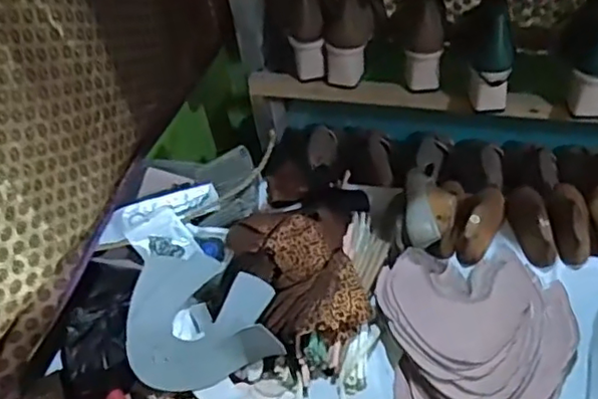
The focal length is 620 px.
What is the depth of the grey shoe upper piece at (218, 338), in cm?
74.0
